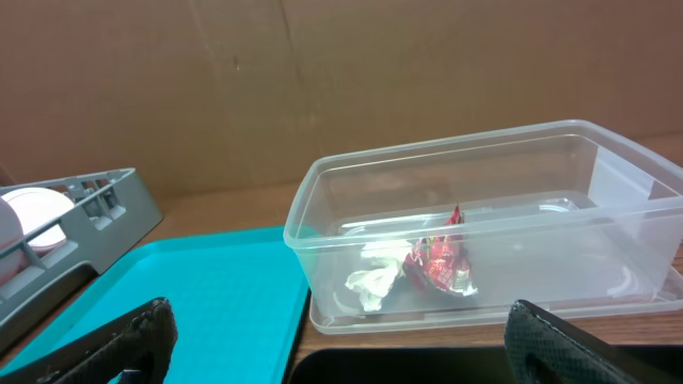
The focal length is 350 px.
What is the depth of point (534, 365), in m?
0.082
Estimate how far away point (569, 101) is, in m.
0.534
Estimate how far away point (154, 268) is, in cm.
48.4
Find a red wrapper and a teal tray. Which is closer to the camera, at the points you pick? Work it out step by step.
Red wrapper: pixel (438, 262), depth ≈ 27.9 cm
Teal tray: pixel (228, 277), depth ≈ 42.9 cm
Compare the depths: 27.9 < 42.9
Answer: red wrapper
